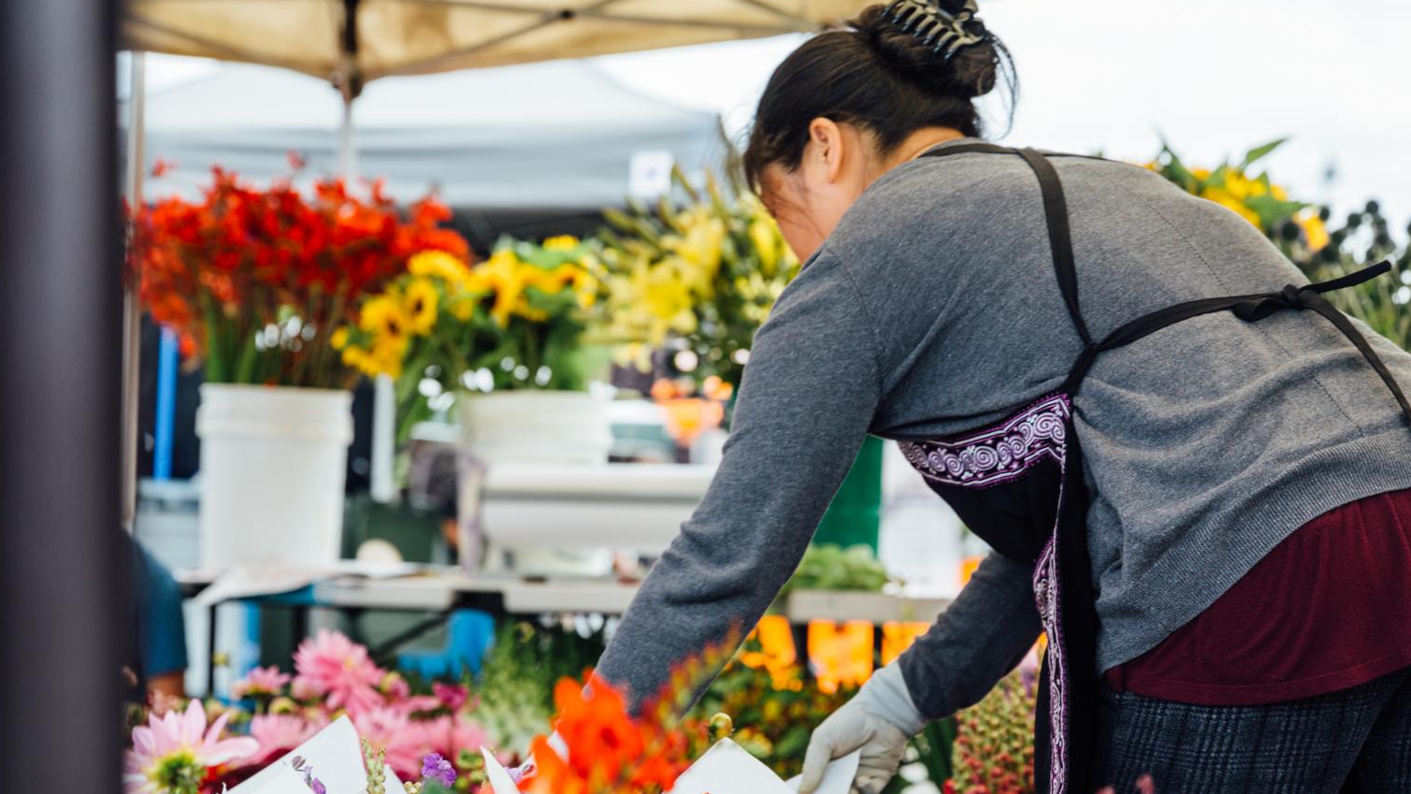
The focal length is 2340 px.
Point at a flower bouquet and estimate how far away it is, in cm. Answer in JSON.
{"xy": [274, 269], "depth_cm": 390.9}
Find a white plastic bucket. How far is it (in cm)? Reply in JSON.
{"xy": [526, 445], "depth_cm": 402.0}
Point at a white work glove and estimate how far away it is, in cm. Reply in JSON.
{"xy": [866, 736], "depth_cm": 264.6}
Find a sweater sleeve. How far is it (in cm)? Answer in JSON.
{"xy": [758, 483], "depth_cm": 218.5}
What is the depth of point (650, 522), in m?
3.653
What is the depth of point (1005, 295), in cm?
224.2
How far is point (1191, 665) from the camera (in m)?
2.188
